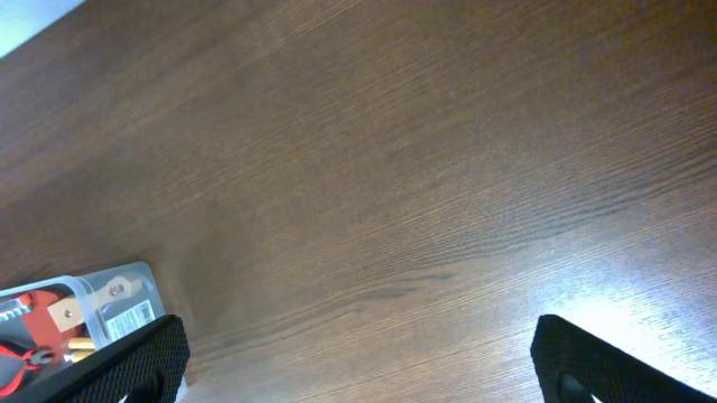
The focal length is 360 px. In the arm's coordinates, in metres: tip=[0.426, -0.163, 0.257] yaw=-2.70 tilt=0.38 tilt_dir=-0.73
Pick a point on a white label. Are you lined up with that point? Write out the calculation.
White label: pixel (138, 315)
Where the gripper would land: (398, 214)
Offset right in the picture ≈ -0.260 m
Offset up in the picture ≈ -0.106 m
Picture right, in the arm's axes = (cos(yaw), sin(yaw)) = (cos(-2.70), sin(-2.70)) = (-0.904, -0.427)
Picture up, in the arm's axes = (-sin(yaw), cos(yaw)) = (0.427, -0.904)
Move = offset right × picture right + offset up × picture up = -0.260 × (-0.904, -0.427) + (-0.106) × (0.427, -0.904) = (0.190, 0.207) m
Target = tip + move = (0.426, -0.163) + (0.190, 0.207) = (0.616, 0.044) m
Length of the move = √(0.190² + 0.207²) = 0.281 m
Lined up (within 0.02 m)? 0.281 ≥ 0.02, so no
